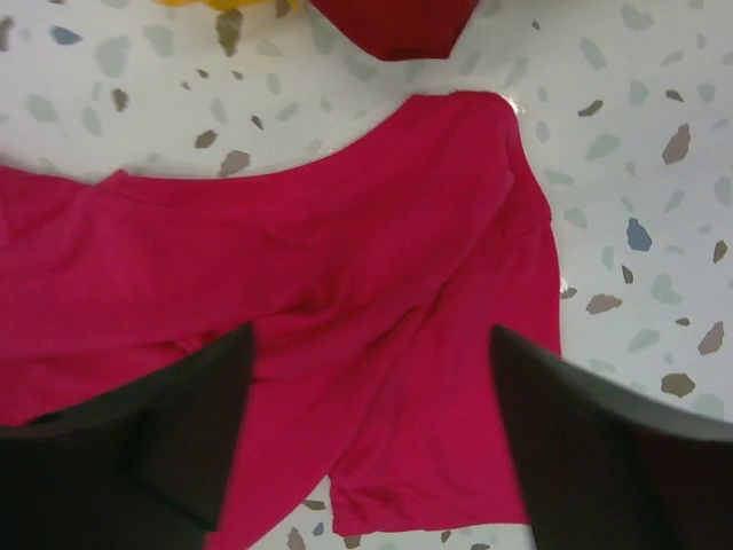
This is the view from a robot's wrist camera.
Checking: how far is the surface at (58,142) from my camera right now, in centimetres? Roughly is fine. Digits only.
26

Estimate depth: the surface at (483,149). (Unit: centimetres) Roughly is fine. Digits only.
25

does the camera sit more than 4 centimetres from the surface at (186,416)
yes

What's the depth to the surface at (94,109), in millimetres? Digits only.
252

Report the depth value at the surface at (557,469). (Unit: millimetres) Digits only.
96

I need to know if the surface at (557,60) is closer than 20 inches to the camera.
yes

